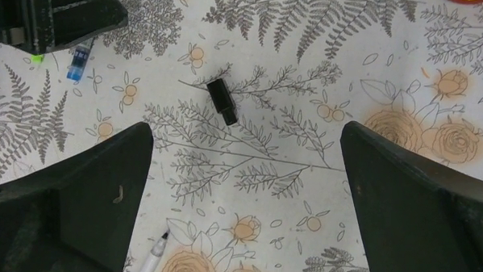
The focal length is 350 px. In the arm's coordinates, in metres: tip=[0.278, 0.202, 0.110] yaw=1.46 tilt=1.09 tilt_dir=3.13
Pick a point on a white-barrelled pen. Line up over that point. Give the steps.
White-barrelled pen: pixel (152, 260)
Where the gripper would land: (275, 141)
Error right in the image ≈ -0.088 m
Error up in the image ≈ -0.083 m
Image right, in the arm's axes = (cos(yaw), sin(yaw)) = (cos(1.46), sin(1.46)) = (0.111, 0.994)
Image up, in the arm's axes = (-sin(yaw), cos(yaw)) = (-0.994, 0.111)
Move = error right × image right + error up × image up = -0.088 × (0.111, 0.994) + (-0.083) × (-0.994, 0.111) = (0.073, -0.097) m
New position = tip + move = (0.278, 0.202) + (0.073, -0.097) = (0.351, 0.105) m
Length of the move = √(0.073² + (-0.097)²) = 0.121 m
Lined up before moving (within 0.02 m)? 0.121 ≥ 0.02, so no
